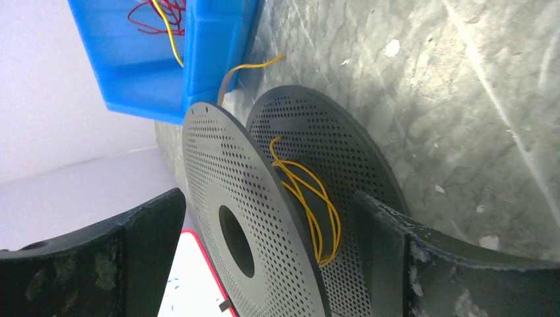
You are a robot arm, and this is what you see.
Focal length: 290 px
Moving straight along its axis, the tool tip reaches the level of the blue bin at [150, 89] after 0.13 metres.
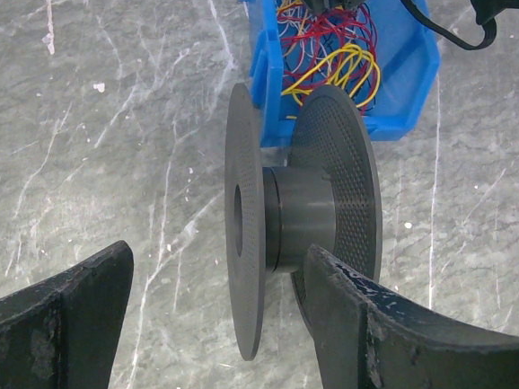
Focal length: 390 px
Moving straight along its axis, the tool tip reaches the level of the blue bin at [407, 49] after 0.26 metres.
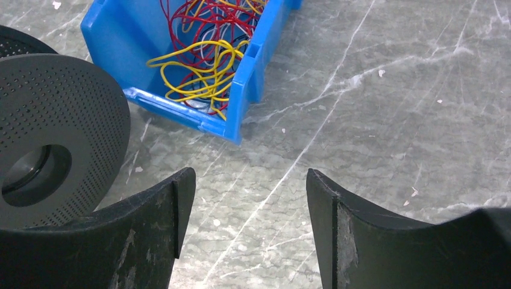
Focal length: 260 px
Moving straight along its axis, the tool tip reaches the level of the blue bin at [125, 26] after 0.17 metres.
